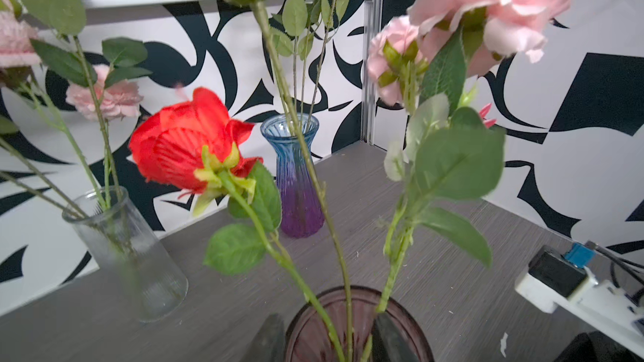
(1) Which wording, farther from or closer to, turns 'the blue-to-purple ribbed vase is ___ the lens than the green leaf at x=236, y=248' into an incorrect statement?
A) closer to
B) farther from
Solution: A) closer to
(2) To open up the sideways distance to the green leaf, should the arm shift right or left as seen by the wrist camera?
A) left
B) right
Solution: B) right
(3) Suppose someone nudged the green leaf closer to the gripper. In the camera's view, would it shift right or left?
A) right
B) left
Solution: A) right
